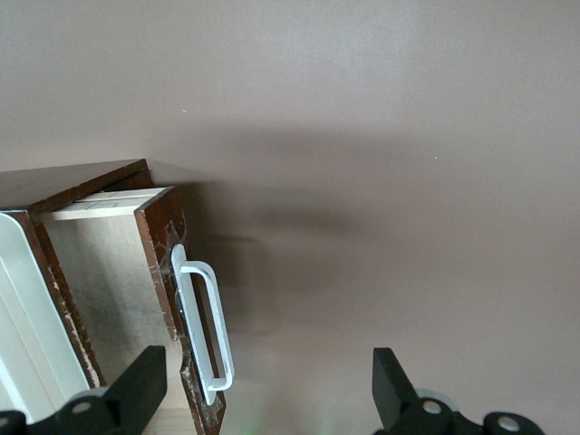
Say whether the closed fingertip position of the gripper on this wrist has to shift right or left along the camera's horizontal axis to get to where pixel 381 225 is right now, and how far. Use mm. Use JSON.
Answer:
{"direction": "right", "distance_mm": 137}

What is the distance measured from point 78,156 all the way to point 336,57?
37.8 centimetres

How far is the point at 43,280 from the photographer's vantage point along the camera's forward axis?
32.7 centimetres

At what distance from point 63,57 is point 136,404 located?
48.3cm

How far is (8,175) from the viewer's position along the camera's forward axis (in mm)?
474

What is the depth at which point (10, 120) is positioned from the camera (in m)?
0.482

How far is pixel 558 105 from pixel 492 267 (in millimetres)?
223

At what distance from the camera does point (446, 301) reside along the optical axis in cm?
53.1

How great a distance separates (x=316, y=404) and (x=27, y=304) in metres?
0.502

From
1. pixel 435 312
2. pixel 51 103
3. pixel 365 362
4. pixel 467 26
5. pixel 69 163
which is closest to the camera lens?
pixel 467 26

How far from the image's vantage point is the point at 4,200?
0.332 meters

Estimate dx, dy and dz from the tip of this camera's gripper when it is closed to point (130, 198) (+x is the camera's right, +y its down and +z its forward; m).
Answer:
(-0.152, -0.077, 0.189)

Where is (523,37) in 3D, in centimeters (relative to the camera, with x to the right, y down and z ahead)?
(25.6, -20.5, 38.8)

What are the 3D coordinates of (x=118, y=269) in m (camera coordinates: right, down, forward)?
(-0.199, 0.053, 0.400)

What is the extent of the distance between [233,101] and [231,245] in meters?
0.205

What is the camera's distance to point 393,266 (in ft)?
1.693

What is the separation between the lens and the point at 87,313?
0.426 meters

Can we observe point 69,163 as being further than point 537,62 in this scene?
Yes

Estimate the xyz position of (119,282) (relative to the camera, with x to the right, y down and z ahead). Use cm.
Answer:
(-20.2, 6.9, 40.6)

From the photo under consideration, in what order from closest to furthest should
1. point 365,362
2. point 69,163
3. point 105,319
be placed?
1. point 105,319
2. point 69,163
3. point 365,362

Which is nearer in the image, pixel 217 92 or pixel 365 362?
pixel 217 92

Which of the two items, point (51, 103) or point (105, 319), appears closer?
point (105, 319)

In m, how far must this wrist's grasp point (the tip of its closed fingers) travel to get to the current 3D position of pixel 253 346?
0.471

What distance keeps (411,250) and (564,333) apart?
279mm

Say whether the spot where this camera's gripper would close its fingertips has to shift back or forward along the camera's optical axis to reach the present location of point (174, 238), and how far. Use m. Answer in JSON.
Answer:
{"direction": "forward", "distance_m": 0.206}

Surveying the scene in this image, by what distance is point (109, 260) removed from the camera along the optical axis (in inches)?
15.56

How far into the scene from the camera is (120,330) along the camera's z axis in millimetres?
434
